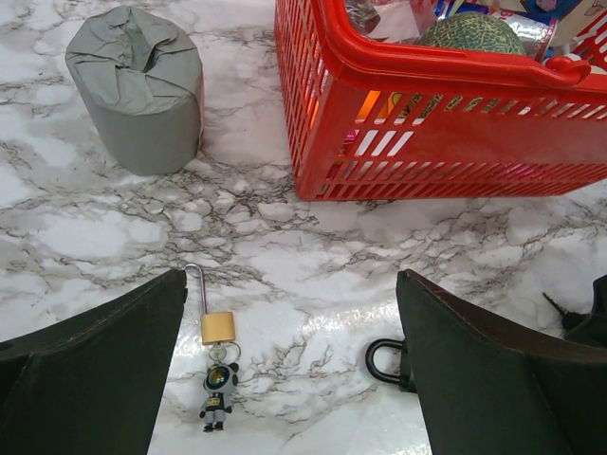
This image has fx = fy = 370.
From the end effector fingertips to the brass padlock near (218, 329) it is 214 mm.
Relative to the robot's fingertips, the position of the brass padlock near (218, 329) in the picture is lower.
